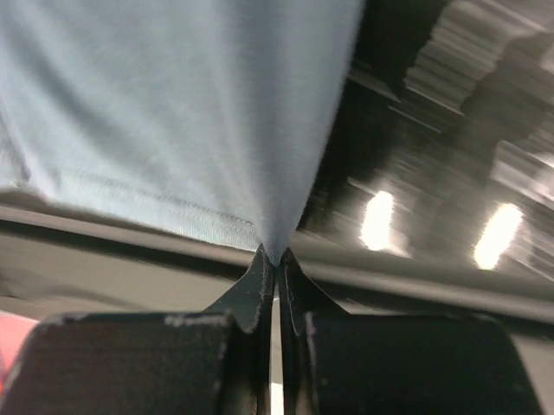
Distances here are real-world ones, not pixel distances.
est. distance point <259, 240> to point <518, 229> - 3.8 inches.
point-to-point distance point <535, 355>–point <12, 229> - 11.3 inches.
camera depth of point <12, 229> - 7.9 inches.
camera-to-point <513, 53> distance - 3.1 inches.
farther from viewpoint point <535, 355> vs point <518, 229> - Point <535, 355>.
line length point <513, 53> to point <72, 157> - 6.4 inches.
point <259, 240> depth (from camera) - 5.9 inches.
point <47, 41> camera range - 4.5 inches.
